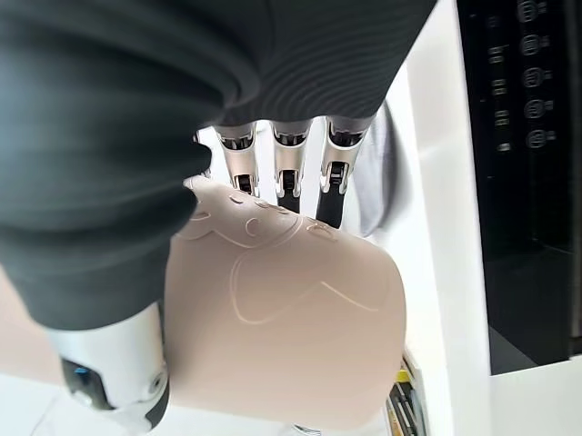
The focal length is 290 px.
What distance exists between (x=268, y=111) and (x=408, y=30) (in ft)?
0.126

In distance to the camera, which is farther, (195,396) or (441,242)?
(441,242)

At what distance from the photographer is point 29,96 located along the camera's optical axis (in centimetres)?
3.6

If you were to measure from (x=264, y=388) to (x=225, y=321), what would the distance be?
25 millimetres

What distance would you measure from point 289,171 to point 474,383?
0.342 metres

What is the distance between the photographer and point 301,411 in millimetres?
93

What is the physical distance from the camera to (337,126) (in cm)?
11.1

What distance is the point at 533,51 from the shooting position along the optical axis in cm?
22.8

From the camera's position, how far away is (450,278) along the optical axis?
0.272m

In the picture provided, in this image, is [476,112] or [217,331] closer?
[217,331]

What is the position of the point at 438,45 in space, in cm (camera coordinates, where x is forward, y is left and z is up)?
(21.0, -11.8, 13.7)

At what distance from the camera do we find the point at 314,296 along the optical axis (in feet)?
0.302

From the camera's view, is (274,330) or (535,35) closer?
(274,330)

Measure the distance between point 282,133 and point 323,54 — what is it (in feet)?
0.210

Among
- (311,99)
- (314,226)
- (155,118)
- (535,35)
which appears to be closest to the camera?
(155,118)

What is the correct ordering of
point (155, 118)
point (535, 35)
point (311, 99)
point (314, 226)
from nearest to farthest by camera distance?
point (155, 118) → point (311, 99) → point (314, 226) → point (535, 35)

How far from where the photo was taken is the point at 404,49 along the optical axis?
0.071 meters

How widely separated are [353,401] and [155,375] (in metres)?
0.062

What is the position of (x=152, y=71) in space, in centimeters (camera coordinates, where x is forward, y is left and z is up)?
(4.2, 1.8, 2.4)

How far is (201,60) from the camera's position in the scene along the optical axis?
0.156 feet

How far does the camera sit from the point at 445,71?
0.706 ft

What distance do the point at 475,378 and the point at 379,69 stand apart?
37.7 cm

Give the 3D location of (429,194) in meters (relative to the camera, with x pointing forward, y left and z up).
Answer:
(0.247, -0.130, 0.033)
